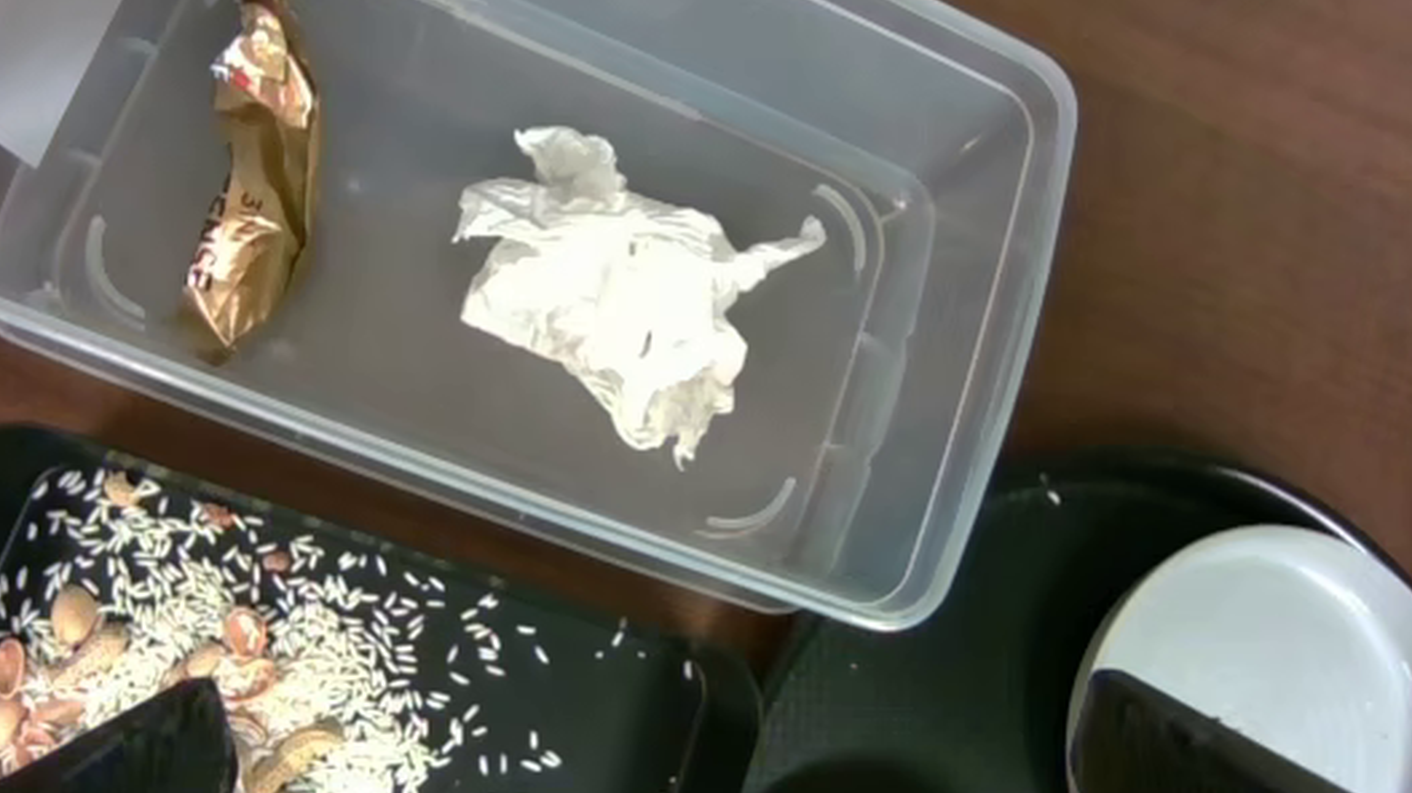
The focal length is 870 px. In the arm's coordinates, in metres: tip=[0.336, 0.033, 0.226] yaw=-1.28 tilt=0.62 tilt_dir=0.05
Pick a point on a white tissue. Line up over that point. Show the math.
White tissue: at (614, 277)
Where the gripper would land: (548, 595)
Error right in the image ~ 0.017 m
Error up in the image ~ 0.110 m
Image right, in the arm's axes = (cos(yaw), sin(yaw)) = (cos(-1.28), sin(-1.28)) = (0.287, -0.958)
Image up, in the arm's axes = (-sin(yaw), cos(yaw)) = (0.958, 0.287)
Move = error right * image right + error up * image up = 0.017 * (0.287, -0.958) + 0.110 * (0.958, 0.287) = (0.110, 0.015) m
New position = tip + move = (0.336, 0.033) + (0.110, 0.015) = (0.446, 0.048) m
Length of the move = sqrt(0.110**2 + 0.015**2) = 0.111 m
Lined up before moving (within 0.02 m)? 0.111 >= 0.02, so no
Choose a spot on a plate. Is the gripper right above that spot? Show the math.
Plate: at (1268, 628)
Where the gripper would land: (548, 595)
Error right in the image ~ 0.309 m
Error up in the image ~ -0.014 m
Image right, in the arm's axes = (cos(yaw), sin(yaw)) = (cos(-1.28), sin(-1.28)) = (0.287, -0.958)
Image up, in the arm's axes = (-sin(yaw), cos(yaw)) = (0.958, 0.287)
Move = error right * image right + error up * image up = 0.309 * (0.287, -0.958) + (-0.014) * (0.958, 0.287) = (0.075, -0.300) m
New position = tip + move = (0.336, 0.033) + (0.075, -0.300) = (0.411, -0.267) m
Length of the move = sqrt(0.075**2 + (-0.300)**2) = 0.309 m
Lined up (within 0.02 m)? 0.309 >= 0.02, so no
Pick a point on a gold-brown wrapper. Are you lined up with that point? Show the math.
Gold-brown wrapper: at (250, 253)
Where the gripper would land: (548, 595)
Error right in the image ~ -0.104 m
Error up in the image ~ 0.115 m
Image right, in the arm's axes = (cos(yaw), sin(yaw)) = (cos(-1.28), sin(-1.28)) = (0.287, -0.958)
Image up, in the arm's axes = (-sin(yaw), cos(yaw)) = (0.958, 0.287)
Move = error right * image right + error up * image up = -0.104 * (0.287, -0.958) + 0.115 * (0.958, 0.287) = (0.080, 0.133) m
New position = tip + move = (0.336, 0.033) + (0.080, 0.133) = (0.416, 0.166) m
Length of the move = sqrt(0.080**2 + 0.133**2) = 0.155 m
Lined up (within 0.02 m)? 0.155 >= 0.02, so no
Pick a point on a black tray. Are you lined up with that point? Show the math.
Black tray: at (649, 722)
Where the gripper would land: (548, 595)
Error right in the image ~ 0.039 m
Error up in the image ~ -0.046 m
Image right, in the arm's axes = (cos(yaw), sin(yaw)) = (cos(-1.28), sin(-1.28)) = (0.287, -0.958)
Image up, in the arm's axes = (-sin(yaw), cos(yaw)) = (0.958, 0.287)
Move = error right * image right + error up * image up = 0.039 * (0.287, -0.958) + (-0.046) * (0.958, 0.287) = (-0.033, -0.051) m
New position = tip + move = (0.336, 0.033) + (-0.033, -0.051) = (0.303, -0.018) m
Length of the move = sqrt((-0.033)**2 + (-0.051)**2) = 0.061 m
Lined up (within 0.02 m)? 0.061 >= 0.02, so no
